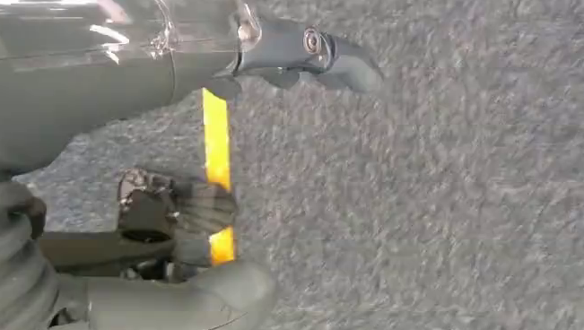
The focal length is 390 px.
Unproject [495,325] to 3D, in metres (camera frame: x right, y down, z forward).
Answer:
(0.313, 0.248, 0.588)

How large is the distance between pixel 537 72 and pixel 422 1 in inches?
7.85

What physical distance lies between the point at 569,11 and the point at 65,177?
79.7 centimetres

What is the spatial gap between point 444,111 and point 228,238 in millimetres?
375

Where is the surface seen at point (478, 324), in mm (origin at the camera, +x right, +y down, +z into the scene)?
(287, 245, 589)

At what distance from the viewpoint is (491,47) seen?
1.806 feet

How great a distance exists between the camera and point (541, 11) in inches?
21.37

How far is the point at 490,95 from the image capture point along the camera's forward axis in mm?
557

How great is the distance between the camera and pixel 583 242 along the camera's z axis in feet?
1.88

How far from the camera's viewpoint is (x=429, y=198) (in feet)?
1.89

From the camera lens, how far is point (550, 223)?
0.57m

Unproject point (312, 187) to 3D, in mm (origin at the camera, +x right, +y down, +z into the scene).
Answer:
(31, 34, 585)

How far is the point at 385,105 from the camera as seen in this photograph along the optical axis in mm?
567

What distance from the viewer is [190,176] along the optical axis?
1.950 ft

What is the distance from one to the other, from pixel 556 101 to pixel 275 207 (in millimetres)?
445

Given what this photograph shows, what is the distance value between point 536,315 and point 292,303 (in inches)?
14.78

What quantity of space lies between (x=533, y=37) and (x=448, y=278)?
0.38 meters

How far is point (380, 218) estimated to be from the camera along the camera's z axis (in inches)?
22.95
